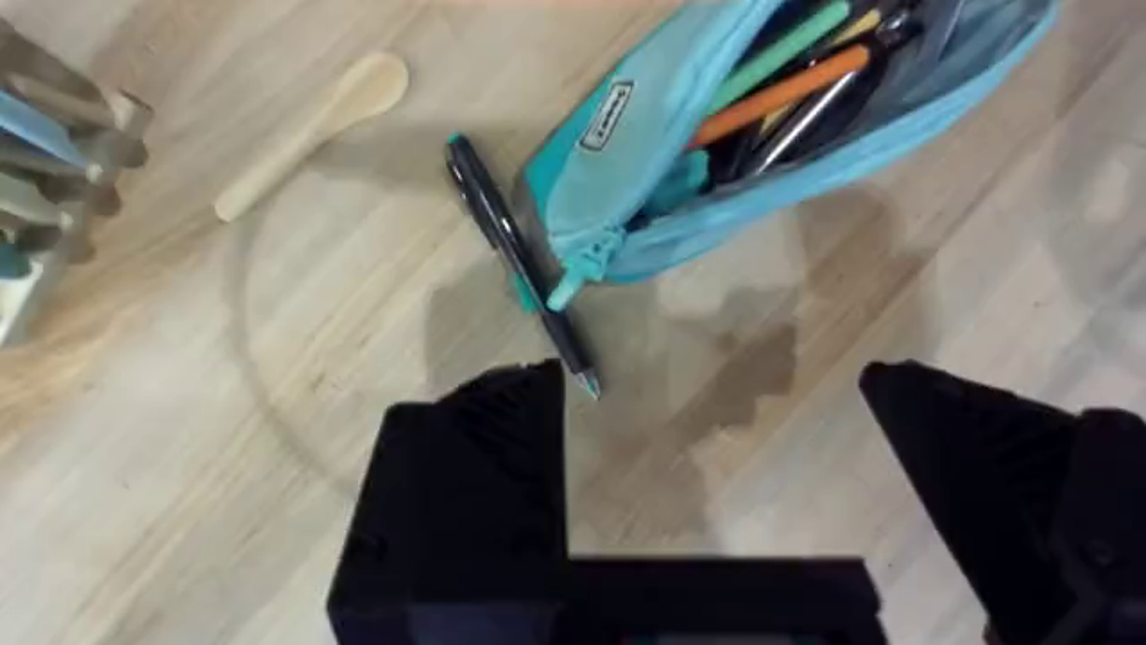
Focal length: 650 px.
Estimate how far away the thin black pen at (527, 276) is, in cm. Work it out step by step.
Physical size ≈ 14.3 cm
Edge pixels: (449, 140), (596, 397)
Size in pixels = √((596 − 449)² + (397 − 140)²) = 296 px
Depth = focal length × physical size ÷ size in pixels = 650 × 14.3 ÷ 296 = 31.4 cm
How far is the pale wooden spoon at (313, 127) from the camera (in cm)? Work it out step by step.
Physical size ≈ 10.8 cm
Edge pixels: (215, 199), (406, 61)
Size in pixels = √((406 − 215)² + (199 − 61)²) = 236 px
Depth = focal length × physical size ÷ size in pixels = 650 × 10.8 ÷ 236 = 29.7 cm
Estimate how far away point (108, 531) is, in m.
0.31
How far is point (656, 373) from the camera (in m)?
0.34
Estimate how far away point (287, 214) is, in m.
0.31
